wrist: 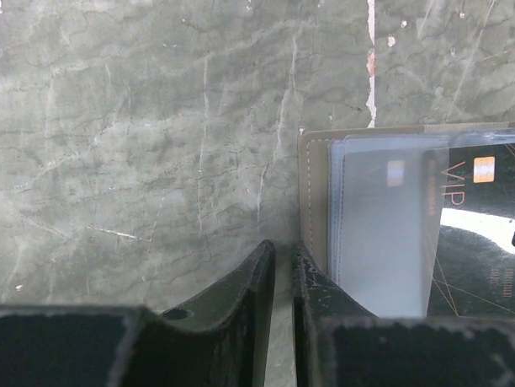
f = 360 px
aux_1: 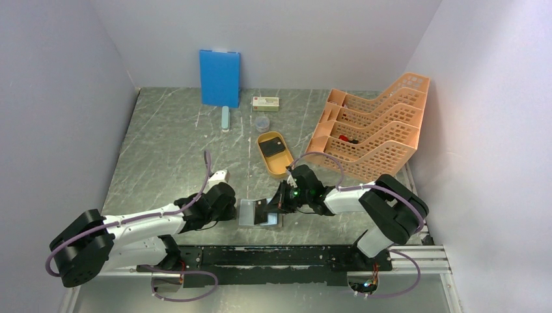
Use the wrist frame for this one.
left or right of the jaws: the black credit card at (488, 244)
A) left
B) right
B
